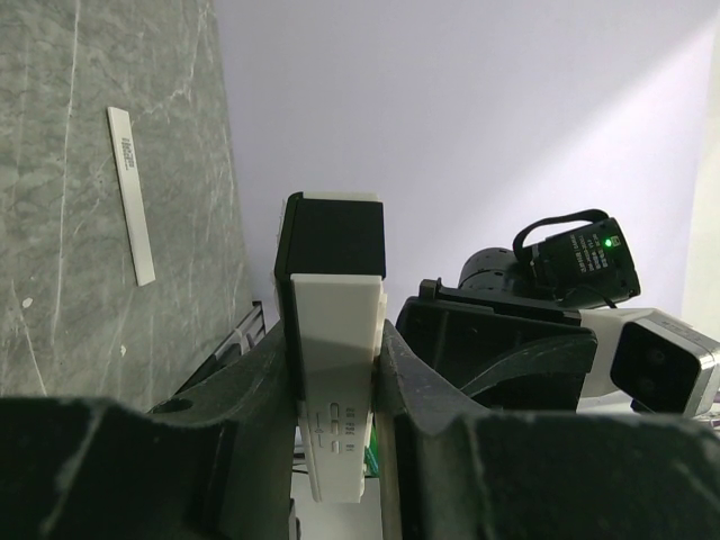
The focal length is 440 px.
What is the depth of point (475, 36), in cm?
74.1
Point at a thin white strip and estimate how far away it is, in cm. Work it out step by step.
Location: (120, 132)
Edges: (117, 108), (146, 283)
Size in the image = √((146 − 117)² + (283 − 108)²) = 177 px
Real size ≈ 15.2 cm
Depth = focal length × real size / size in the image = 440 × 15.2 / 177 = 37.8 cm
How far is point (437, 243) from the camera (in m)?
0.798
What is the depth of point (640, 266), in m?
0.811
